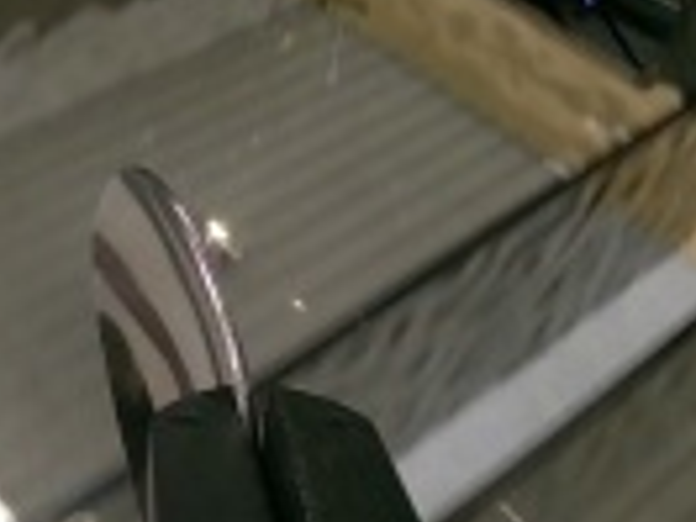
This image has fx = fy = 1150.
is the camera less than 0.13 metres away from pixel [667, 493]
Yes or no? no
Please give distance of pixel [598, 50] from pixel [345, 392]. (Unit: m) Number only. 0.183
What's the distance between pixel [292, 245] and pixel [667, 493] (m)? Number only. 0.116
